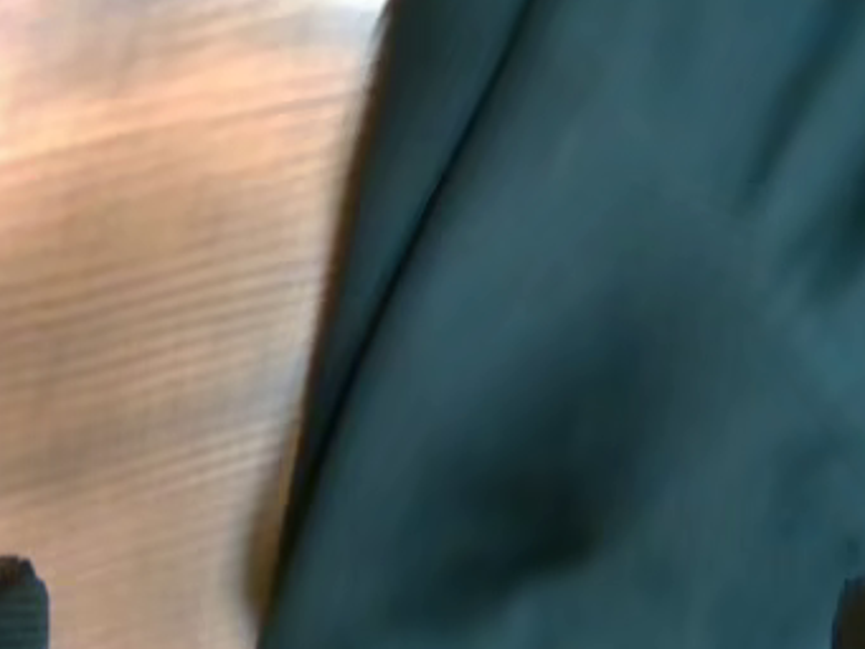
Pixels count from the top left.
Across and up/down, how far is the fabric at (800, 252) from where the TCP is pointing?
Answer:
The end effector points straight at the fabric at (800, 252) after shifting 8.0 cm to the right and 0.3 cm up.
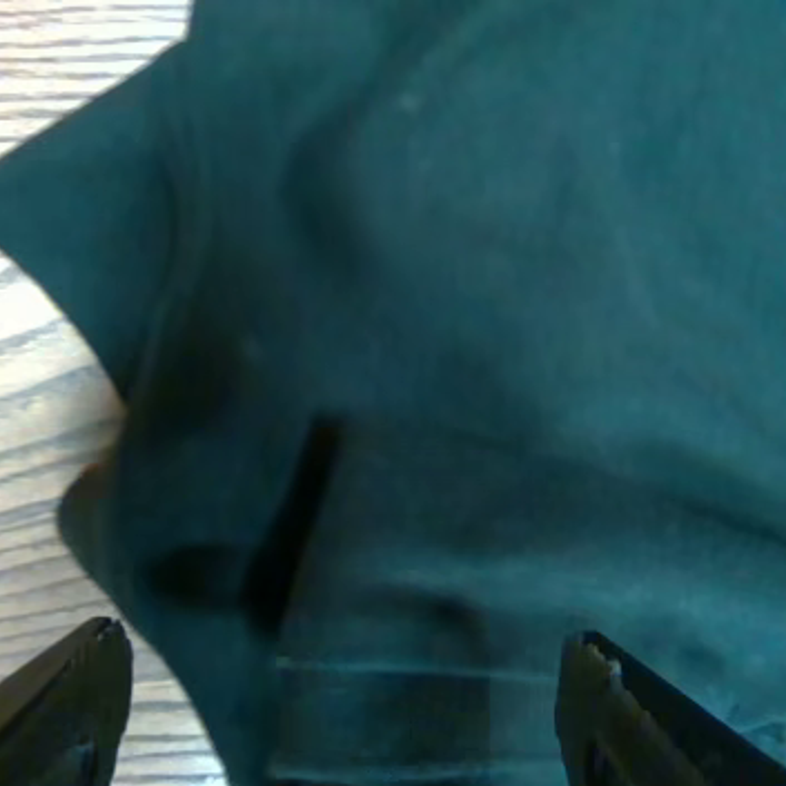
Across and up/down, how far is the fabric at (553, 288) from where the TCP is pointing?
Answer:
The end effector points straight at the fabric at (553, 288) after shifting 5.5 cm to the right and 1.5 cm up.
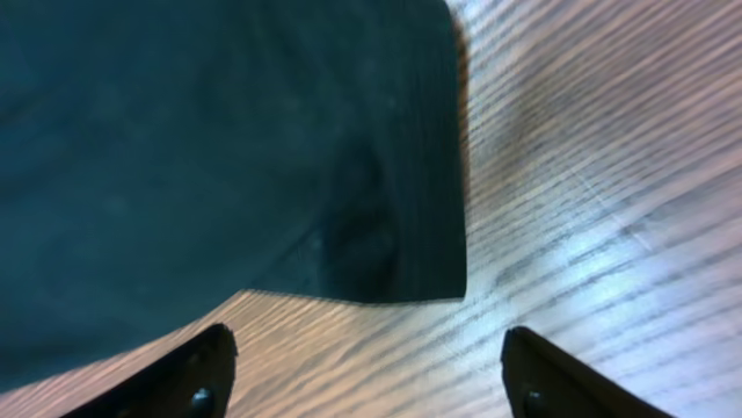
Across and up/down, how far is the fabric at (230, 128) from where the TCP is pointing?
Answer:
The end effector points straight at the fabric at (230, 128) after shifting 5.4 cm to the left and 3.8 cm up.
